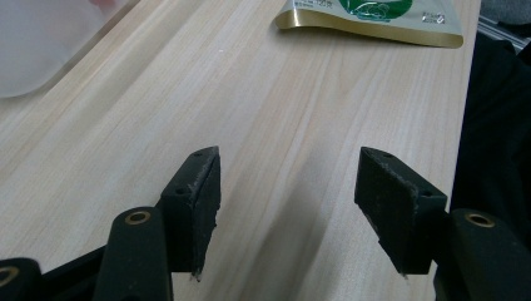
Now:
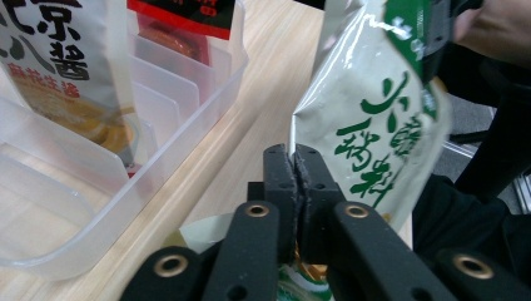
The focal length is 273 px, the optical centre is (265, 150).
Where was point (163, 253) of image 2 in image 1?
on the gripper
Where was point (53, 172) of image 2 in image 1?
out of view
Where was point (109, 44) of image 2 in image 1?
out of view
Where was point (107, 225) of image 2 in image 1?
[31, 16]
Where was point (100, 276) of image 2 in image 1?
[57, 104]
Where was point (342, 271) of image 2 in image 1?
on the gripper
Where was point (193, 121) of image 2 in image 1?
out of view
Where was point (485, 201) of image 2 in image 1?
out of view
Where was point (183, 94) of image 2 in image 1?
out of view
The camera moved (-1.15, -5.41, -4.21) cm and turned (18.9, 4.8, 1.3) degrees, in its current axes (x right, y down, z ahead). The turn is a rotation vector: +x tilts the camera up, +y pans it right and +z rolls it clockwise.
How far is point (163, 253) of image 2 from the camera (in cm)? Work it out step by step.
Same point in image 1: it moves with the camera, so can't triangulate
Depth by eye ≈ 5.9 cm
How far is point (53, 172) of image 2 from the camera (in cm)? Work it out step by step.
Same point in image 1: out of view, so can't triangulate
Depth by eye ≈ 19.7 cm
